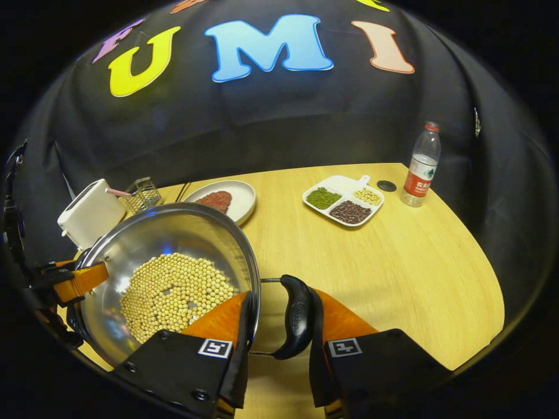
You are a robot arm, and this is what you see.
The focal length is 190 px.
The black cloth at pixel (277, 128) lies at roughly 52.4 centimeters from the camera.
The z-distance from the camera to point (195, 116) is 48.6 centimeters.
Point (354, 88) is at a depth of 41.2 centimeters.
In this image, the depth of point (374, 172) is roughly 51.4 centimeters.
Seen from the camera, the light wooden table at pixel (388, 274) lies at a depth of 25.2 centimeters.
The depth of point (262, 180) is 56.0 centimeters.
Of point (331, 141) and point (255, 209), the one nearer the lens is point (255, 209).
Point (332, 256) sits 30.5 centimeters from the camera.
